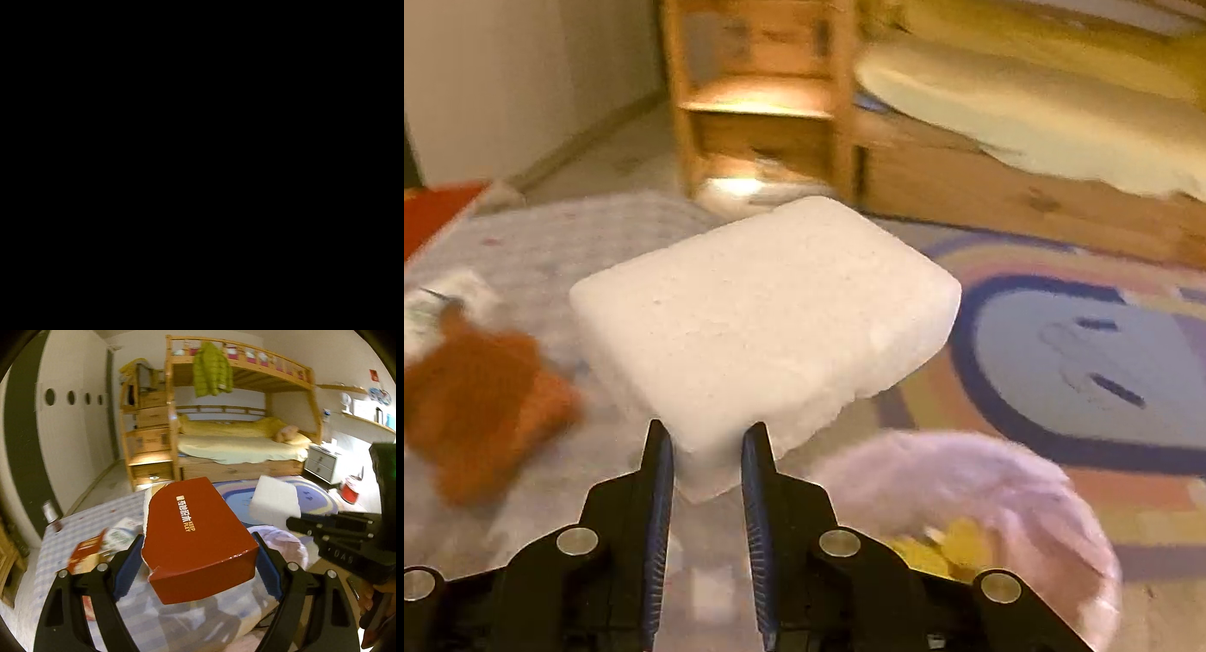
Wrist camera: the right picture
Depth comparison of the pink bag near (985,501) and the white foam block near (760,319): the farther is the pink bag.
Depth comparison of the spot at (1028,567) and the spot at (932,501): the farther is the spot at (932,501).
Depth comparison of the spot at (888,179) and the spot at (466,487): the farther is the spot at (888,179).
Depth comparison of the spot at (893,75) and the spot at (888,312): the farther is the spot at (893,75).
